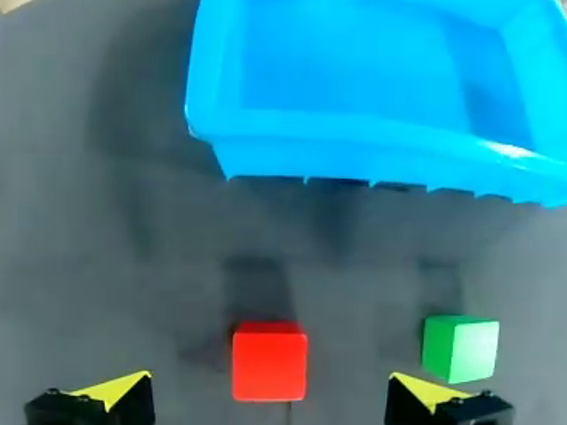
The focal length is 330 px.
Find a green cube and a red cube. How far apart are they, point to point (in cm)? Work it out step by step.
Green cube: pixel (458, 344), depth ≈ 12.7 cm
Red cube: pixel (270, 348), depth ≈ 12.5 cm
Offset across the image ≈ 8.7 cm
Depth offset = 12.7 - 12.5 = 0.2 cm
Total distance = √(offset across the image² + depth offset²) = √(8.7² + 0.2²) = 8.7 cm
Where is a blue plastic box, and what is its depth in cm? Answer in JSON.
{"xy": [372, 48], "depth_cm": 15.8}
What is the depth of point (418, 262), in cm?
15.7
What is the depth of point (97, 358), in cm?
14.7
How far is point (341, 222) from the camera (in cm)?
15.6
